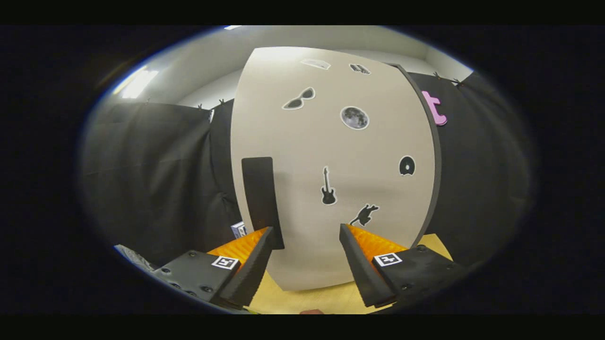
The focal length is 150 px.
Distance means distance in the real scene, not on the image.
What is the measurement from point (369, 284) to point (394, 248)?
4.4 centimetres

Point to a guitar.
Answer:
[326,191]

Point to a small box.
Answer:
[238,229]

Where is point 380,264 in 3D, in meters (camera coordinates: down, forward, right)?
(0.055, 0.064, 0.050)

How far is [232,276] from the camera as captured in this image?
0.062 metres

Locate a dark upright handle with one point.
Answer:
(260,199)

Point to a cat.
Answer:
(365,215)

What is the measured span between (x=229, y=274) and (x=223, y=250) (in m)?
0.038

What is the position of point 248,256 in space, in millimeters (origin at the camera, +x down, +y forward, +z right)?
(61, 90, -33)

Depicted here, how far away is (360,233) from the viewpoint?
0.398ft

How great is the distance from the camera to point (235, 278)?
6.1cm

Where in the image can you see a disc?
[407, 166]

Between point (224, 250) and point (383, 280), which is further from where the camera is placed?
point (224, 250)

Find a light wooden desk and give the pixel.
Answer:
(312, 298)

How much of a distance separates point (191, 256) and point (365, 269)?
0.363 feet

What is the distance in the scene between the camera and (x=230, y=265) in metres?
0.070

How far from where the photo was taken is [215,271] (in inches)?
2.37

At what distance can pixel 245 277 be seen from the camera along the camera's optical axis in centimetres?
6.5

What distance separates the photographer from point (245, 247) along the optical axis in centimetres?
10.4

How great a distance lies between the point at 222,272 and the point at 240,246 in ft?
0.142

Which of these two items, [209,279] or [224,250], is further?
[224,250]

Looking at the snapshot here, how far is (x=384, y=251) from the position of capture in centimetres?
8.3
